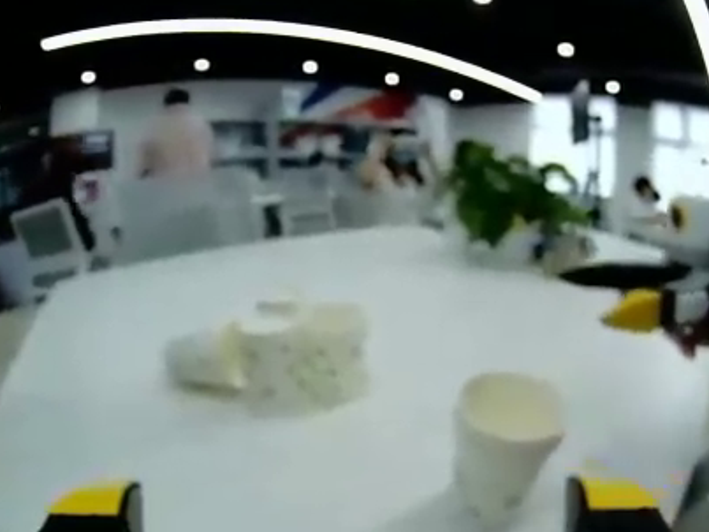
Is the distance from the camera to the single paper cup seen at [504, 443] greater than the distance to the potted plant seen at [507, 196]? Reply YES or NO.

NO

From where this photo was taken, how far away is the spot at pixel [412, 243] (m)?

Roughly 1.151 m

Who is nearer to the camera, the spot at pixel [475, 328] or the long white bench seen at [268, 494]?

The long white bench seen at [268, 494]

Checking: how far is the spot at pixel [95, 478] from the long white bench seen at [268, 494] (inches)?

Roughly 6.2 in

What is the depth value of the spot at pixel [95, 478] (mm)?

Roughly 222 mm

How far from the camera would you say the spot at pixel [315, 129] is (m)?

Roughly 5.482 m

